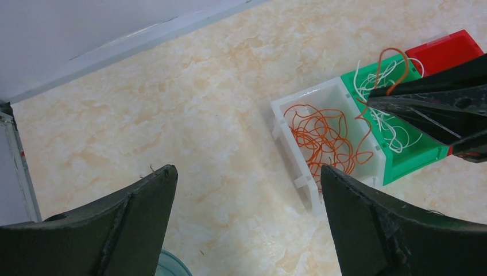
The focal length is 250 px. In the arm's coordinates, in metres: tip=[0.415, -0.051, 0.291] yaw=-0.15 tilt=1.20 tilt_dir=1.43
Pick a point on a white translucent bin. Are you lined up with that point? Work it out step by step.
White translucent bin: pixel (328, 95)
Spot straight below the gripper: (252, 203)
Error right in the image ~ 0.124 m
Error up in the image ~ 0.165 m
Image right, in the arm's axes = (cos(yaw), sin(yaw)) = (cos(-0.15), sin(-0.15)) = (0.989, -0.149)
Image up, in the arm's axes = (-sin(yaw), cos(yaw)) = (0.149, 0.989)
Move = error right * image right + error up * image up = 0.124 * (0.989, -0.149) + 0.165 * (0.149, 0.989) = (0.147, 0.145) m
Goal = tip + move = (0.415, -0.051) + (0.147, 0.145) = (0.562, 0.094) m
Length of the move = sqrt(0.147**2 + 0.145**2) = 0.206 m
Lined up (within 0.02 m)? 0.206 >= 0.02, so no
